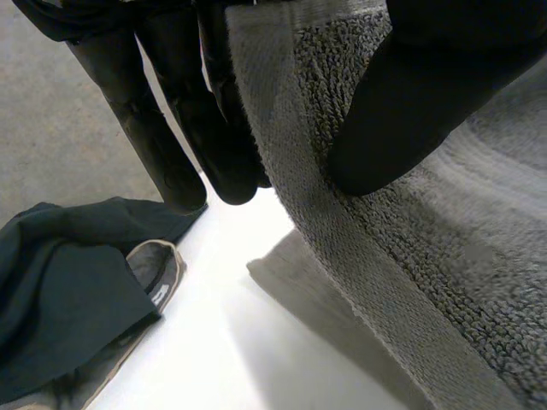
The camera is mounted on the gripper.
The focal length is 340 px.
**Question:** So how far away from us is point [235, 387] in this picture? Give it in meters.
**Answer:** Somewhere near 0.218 m.

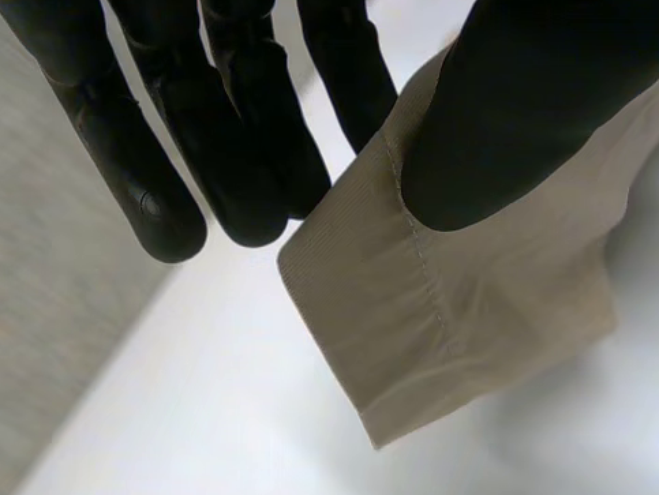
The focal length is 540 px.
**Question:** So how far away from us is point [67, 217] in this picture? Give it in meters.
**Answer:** Somewhere near 0.709 m.

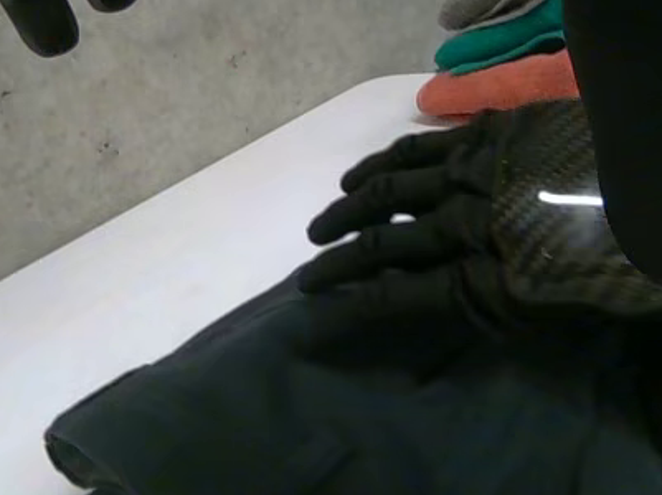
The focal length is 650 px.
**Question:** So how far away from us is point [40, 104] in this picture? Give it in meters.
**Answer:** Somewhere near 0.643 m.

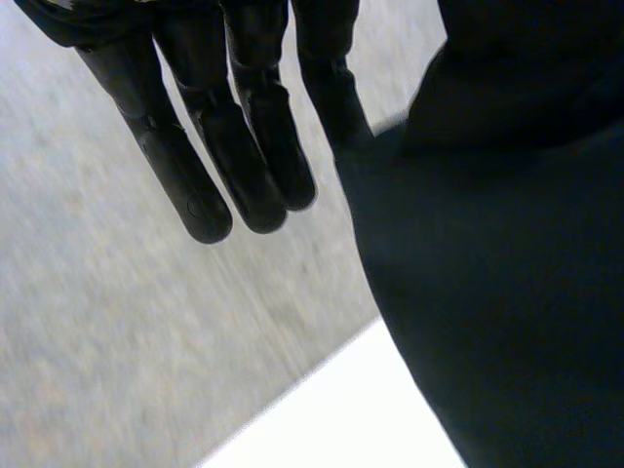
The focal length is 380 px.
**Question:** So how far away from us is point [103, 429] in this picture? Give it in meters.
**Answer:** Somewhere near 0.489 m.

